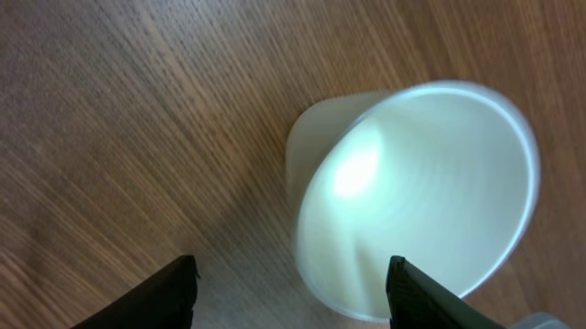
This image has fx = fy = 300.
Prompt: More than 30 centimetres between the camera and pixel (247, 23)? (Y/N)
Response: N

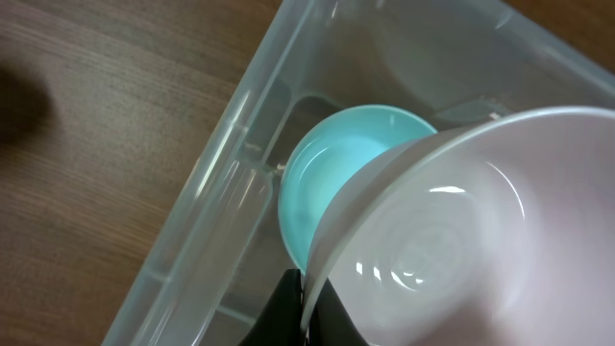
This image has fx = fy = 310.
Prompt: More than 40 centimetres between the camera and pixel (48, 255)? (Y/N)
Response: N

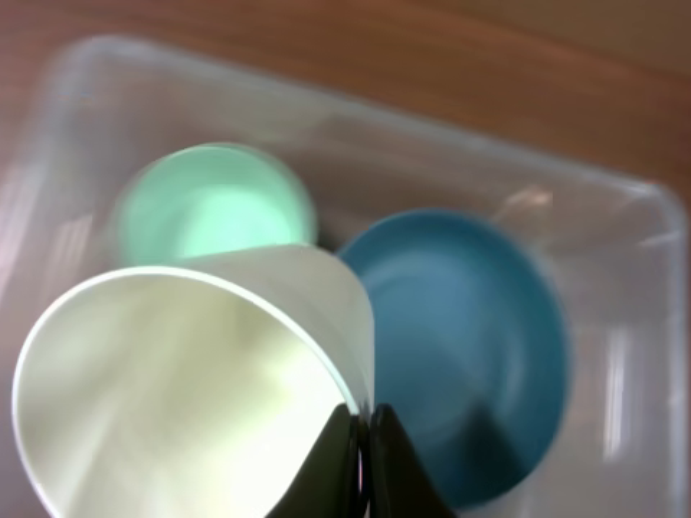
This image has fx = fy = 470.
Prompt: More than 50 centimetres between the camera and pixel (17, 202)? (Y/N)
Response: N

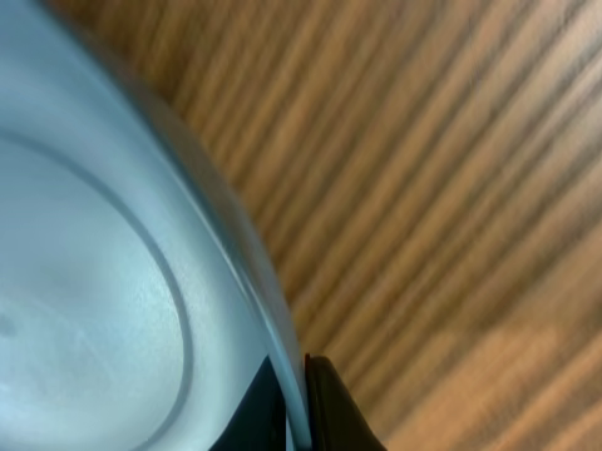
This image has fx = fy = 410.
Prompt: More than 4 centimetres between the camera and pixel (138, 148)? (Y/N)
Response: Y

